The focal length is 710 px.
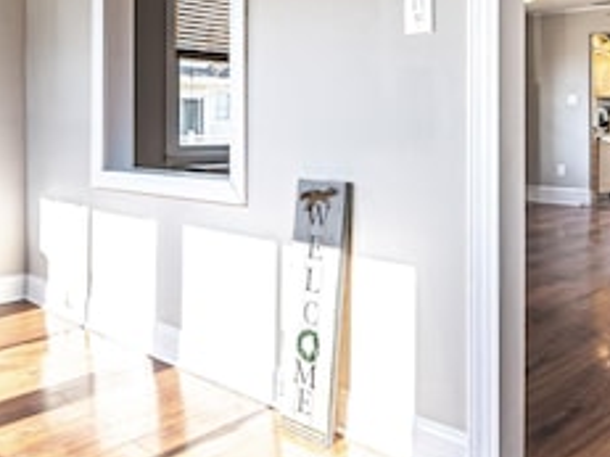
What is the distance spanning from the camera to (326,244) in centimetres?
251

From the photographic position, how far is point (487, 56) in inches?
80.9

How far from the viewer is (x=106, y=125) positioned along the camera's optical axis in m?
3.51

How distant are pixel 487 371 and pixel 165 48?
339cm

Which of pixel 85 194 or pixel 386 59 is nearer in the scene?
pixel 386 59

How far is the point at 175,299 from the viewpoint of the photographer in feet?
10.6

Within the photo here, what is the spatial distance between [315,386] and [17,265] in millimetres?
2421

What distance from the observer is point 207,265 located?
9.97 ft

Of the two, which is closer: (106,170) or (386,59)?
(386,59)

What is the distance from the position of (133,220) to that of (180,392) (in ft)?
2.97

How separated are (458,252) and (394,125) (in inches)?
17.4

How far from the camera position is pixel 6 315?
3.87m

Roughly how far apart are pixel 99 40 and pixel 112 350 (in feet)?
5.07

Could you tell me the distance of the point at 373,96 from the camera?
2362mm

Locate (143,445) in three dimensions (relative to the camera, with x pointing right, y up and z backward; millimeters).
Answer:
(-566, -718, -2457)

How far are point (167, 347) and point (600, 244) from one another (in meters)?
4.69

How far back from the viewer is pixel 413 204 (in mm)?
2310

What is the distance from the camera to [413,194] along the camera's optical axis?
2.31 metres

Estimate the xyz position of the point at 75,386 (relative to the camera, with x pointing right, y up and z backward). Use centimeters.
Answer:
(-97, -64, -293)

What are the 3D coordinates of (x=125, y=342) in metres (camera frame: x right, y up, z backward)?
(-0.91, -0.54, -3.48)
